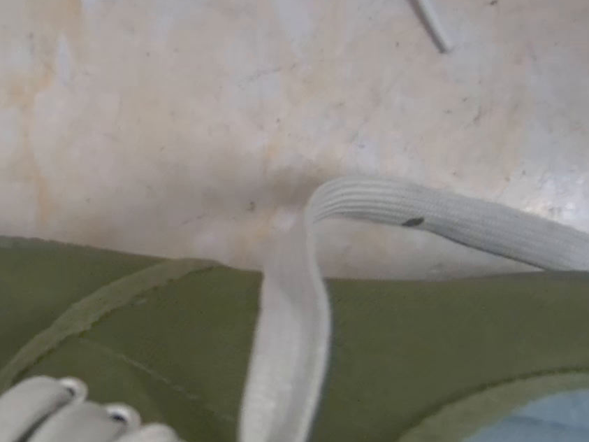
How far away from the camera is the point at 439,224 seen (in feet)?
0.47

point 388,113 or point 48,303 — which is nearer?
point 48,303

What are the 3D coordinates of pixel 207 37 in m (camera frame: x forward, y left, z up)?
(0.134, 0.024, 0.045)

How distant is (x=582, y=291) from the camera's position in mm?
146

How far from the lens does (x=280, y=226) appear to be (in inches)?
5.54

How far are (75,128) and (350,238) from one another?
3.30 inches

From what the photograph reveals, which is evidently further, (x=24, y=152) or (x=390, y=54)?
(x=390, y=54)

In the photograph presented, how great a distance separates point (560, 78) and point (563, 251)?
0.04m

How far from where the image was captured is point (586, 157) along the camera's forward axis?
0.16 meters

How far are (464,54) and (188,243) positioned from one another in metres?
0.09

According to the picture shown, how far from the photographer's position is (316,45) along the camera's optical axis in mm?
141

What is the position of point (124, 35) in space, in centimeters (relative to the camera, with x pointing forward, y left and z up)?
(12.8, 4.6, 4.7)

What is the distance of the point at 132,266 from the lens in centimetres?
12.3

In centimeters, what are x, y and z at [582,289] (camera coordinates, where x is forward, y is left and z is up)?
(14.7, -7.1, -1.9)

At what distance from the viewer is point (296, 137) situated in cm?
14.1

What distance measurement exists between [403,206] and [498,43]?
0.05 m

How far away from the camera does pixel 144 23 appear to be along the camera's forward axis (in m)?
0.13

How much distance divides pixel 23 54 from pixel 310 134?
8.2 centimetres

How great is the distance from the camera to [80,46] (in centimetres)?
12.6

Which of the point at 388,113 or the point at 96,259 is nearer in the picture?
the point at 96,259
